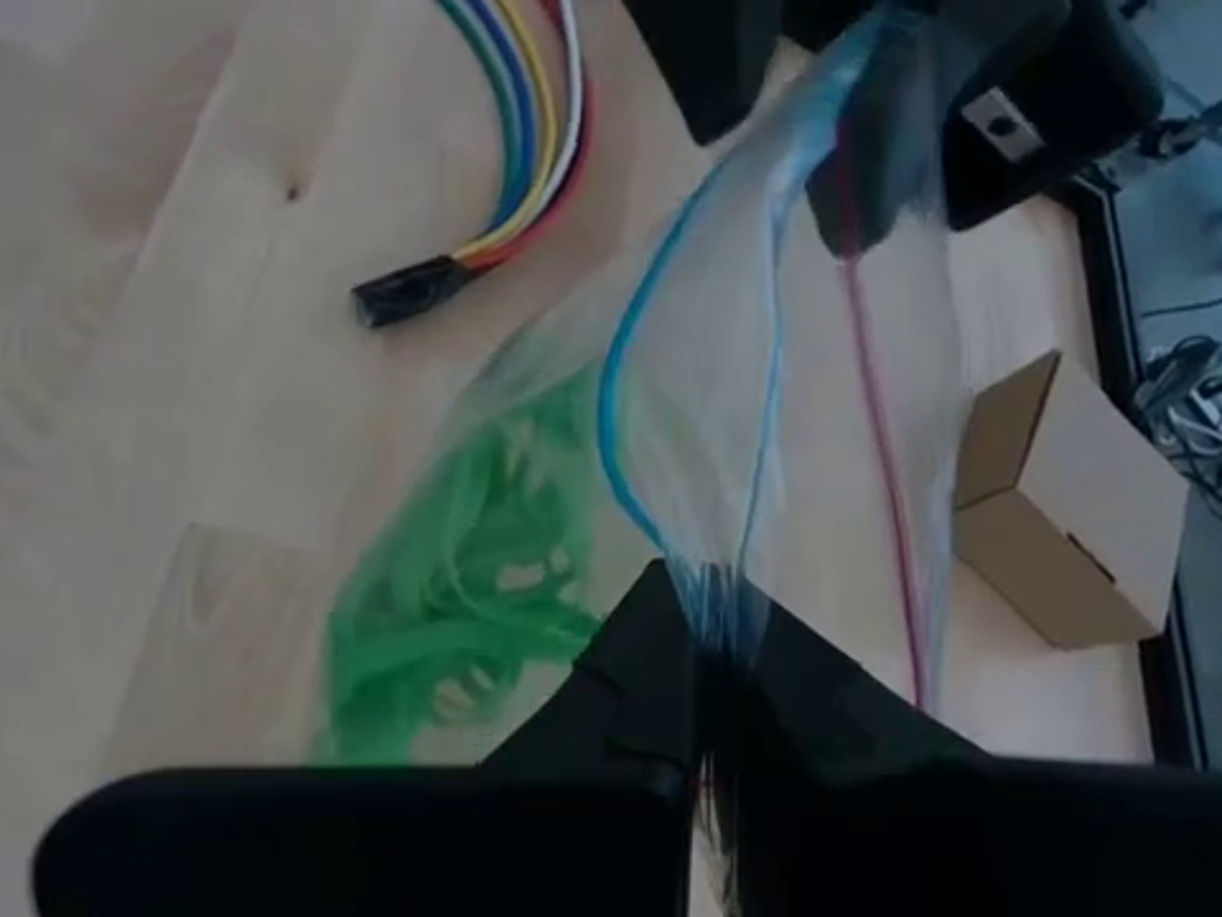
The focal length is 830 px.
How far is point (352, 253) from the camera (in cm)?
31.1
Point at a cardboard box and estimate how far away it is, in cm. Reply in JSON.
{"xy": [1073, 495], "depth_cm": 38.1}
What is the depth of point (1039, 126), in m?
0.210
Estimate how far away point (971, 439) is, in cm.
42.7
